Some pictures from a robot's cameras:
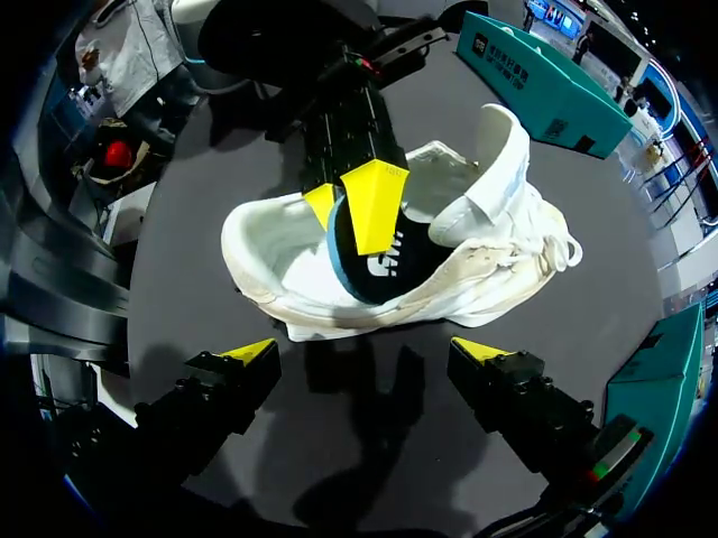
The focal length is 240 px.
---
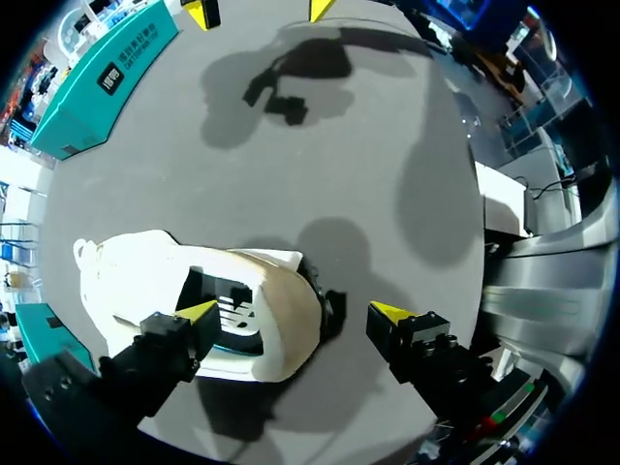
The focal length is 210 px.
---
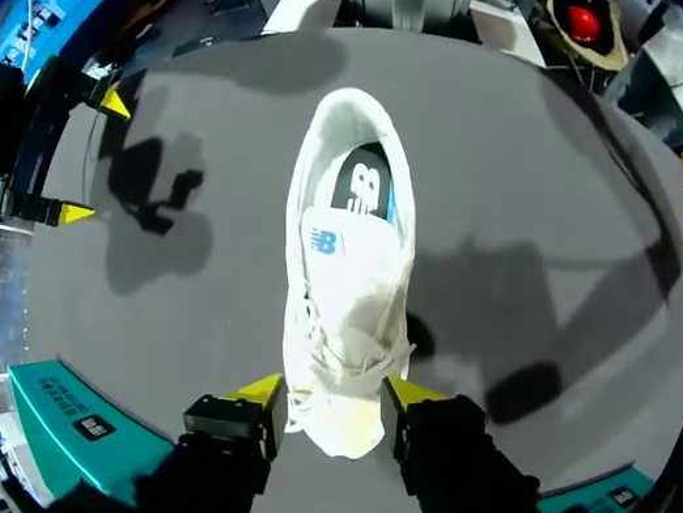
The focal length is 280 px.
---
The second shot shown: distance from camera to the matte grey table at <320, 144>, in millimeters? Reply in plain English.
Its depth is about 209 millimeters.
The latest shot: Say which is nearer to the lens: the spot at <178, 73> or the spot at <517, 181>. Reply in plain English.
Closer: the spot at <517, 181>
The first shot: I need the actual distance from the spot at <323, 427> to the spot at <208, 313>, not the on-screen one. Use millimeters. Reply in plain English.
The distance is about 151 millimeters.
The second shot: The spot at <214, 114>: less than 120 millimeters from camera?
no
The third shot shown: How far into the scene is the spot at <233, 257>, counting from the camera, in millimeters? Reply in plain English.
About 277 millimeters.
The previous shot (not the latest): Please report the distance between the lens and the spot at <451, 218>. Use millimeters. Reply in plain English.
Roughly 199 millimeters.
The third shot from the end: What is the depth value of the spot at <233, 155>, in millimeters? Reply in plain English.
It's roughly 263 millimeters from the lens.
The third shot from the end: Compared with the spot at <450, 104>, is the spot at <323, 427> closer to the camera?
yes
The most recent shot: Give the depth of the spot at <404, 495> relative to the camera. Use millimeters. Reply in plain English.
About 218 millimeters from the camera.
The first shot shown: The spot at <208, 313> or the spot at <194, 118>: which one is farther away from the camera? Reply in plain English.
Looks like the spot at <194, 118>.
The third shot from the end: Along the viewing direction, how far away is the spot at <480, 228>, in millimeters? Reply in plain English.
Roughly 90 millimeters.
